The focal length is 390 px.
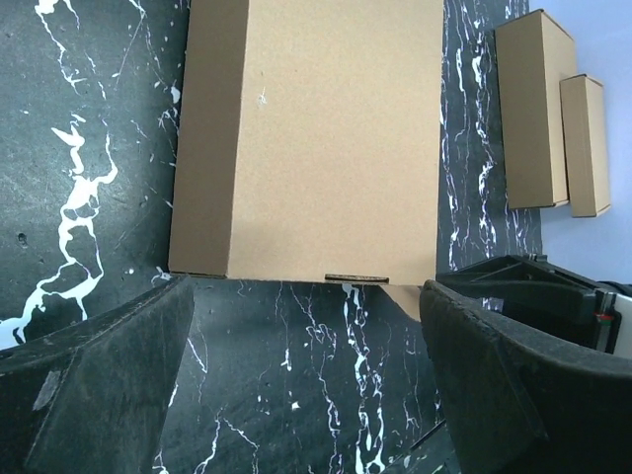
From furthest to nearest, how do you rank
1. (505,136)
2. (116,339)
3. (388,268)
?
(505,136)
(388,268)
(116,339)

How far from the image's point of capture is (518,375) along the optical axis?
3.07 inches

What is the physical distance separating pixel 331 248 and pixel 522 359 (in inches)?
5.61

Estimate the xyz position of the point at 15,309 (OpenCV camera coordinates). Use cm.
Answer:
(-12.7, 3.0, 16.6)

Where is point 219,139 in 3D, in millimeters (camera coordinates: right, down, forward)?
(-43, -48, 188)

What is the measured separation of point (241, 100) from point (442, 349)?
13.6 cm

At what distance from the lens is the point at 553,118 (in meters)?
0.53

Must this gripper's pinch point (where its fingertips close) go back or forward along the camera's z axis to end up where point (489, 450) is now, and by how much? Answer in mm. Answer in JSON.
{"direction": "back", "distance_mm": 59}

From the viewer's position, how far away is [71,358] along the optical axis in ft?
0.25

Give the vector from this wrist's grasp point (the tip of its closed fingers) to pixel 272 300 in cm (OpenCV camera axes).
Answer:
(-2.3, 2.2, 11.3)

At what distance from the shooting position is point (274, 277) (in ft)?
0.61

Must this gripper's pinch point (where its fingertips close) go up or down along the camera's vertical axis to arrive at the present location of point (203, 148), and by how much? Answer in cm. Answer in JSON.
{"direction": "up", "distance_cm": 6.5}

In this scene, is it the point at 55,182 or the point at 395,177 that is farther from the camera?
the point at 395,177

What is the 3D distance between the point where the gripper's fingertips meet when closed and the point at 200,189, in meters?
0.08

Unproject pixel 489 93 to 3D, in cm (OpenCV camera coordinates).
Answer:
(24.9, -20.2, 53.0)

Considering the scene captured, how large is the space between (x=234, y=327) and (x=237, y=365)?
24mm

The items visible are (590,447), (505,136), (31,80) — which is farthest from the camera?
(505,136)

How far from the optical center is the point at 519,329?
95 millimetres

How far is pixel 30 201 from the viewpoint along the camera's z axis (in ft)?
0.56

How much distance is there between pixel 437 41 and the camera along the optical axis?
0.987 feet

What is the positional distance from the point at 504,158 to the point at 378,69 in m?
0.40

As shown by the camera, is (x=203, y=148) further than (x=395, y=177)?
No

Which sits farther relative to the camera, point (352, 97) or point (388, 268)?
point (388, 268)

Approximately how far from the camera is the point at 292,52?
200mm

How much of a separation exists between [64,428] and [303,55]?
193 millimetres

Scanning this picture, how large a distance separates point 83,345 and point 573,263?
803 millimetres

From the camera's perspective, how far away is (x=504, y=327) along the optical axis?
0.313 ft
